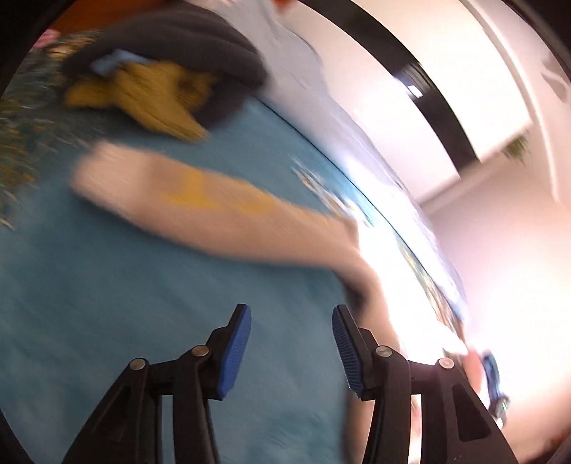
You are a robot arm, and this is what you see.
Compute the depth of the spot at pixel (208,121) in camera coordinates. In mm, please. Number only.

256

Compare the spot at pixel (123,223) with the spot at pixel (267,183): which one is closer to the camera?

spot at pixel (123,223)

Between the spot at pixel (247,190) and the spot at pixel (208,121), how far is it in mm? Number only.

146

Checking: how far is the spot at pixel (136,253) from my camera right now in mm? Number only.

137

